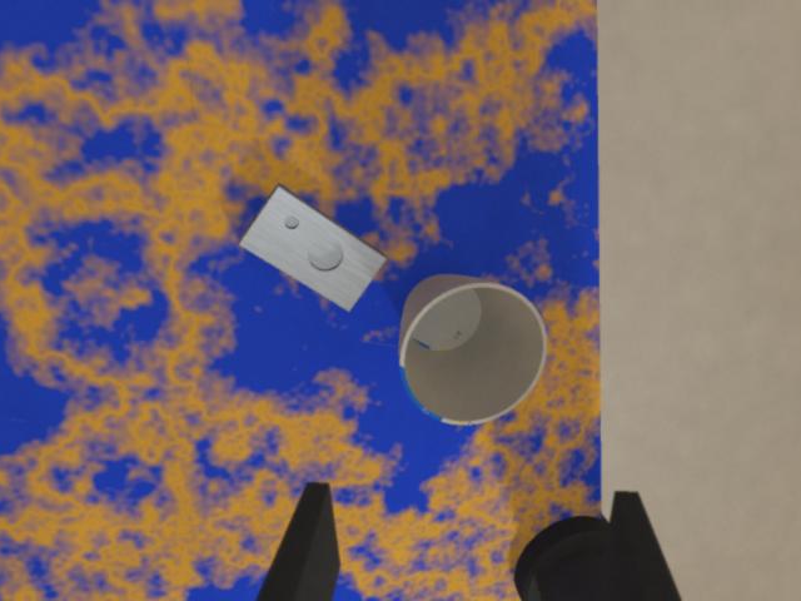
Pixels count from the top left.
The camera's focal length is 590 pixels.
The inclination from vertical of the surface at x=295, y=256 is 90 degrees.
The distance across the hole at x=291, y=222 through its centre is 7 mm.
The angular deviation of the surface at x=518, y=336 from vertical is 12 degrees.
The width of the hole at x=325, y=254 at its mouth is 19 mm.
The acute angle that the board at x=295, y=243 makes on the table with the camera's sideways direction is 36 degrees.
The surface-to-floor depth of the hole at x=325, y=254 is 4 mm.
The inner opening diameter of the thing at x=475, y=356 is 74 mm.
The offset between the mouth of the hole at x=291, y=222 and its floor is 6 mm.
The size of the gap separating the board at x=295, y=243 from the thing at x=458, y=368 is 23 mm.
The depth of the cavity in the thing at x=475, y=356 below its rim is 63 mm.
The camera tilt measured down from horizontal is 69 degrees.
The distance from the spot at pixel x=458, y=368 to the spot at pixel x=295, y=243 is 118 mm.
